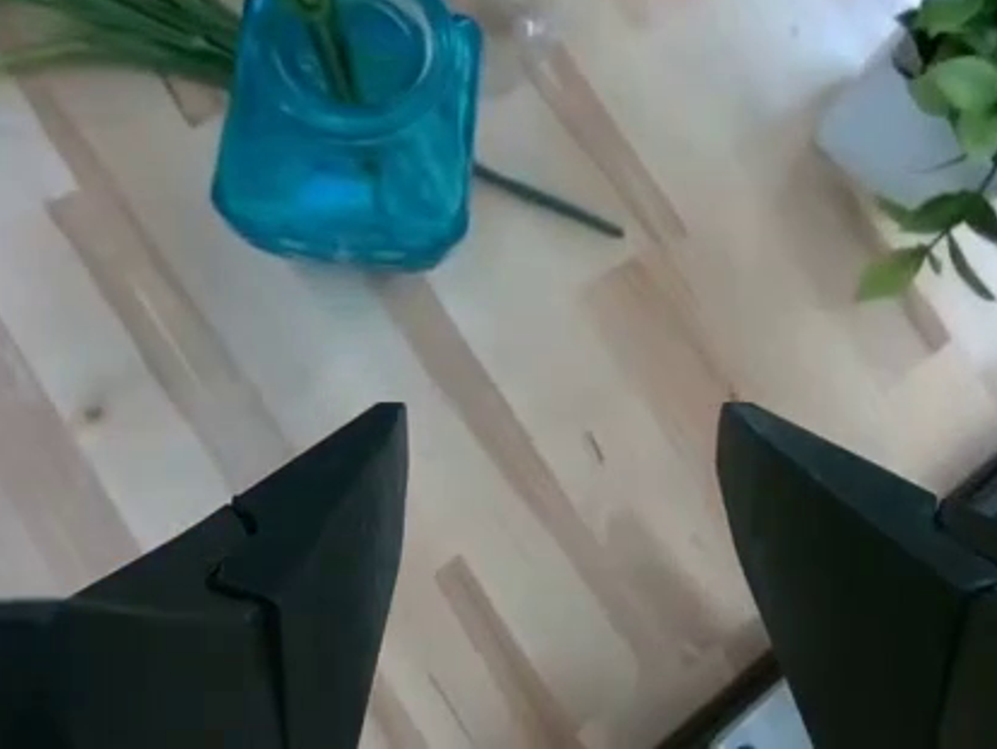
If the gripper's shell got scuffed by the vase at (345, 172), which side, right or left in the camera's view, would the scuff least likely be on?
Right
If a right-to-left scan line sweeps across the photo, does it pass the gripper before or after the vase?
Before
